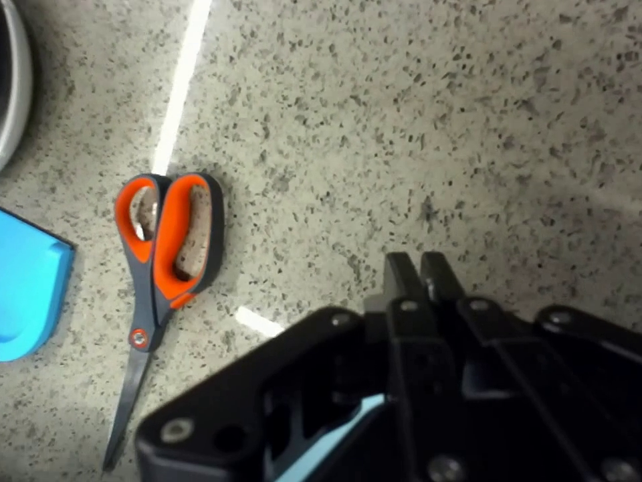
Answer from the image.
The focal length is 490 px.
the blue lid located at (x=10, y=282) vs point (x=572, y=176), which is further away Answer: The blue lid located at (x=10, y=282)
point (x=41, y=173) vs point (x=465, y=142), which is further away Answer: Point (x=41, y=173)
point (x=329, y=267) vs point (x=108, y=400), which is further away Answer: Point (x=108, y=400)
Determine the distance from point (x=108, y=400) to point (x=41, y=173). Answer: 16.1 centimeters
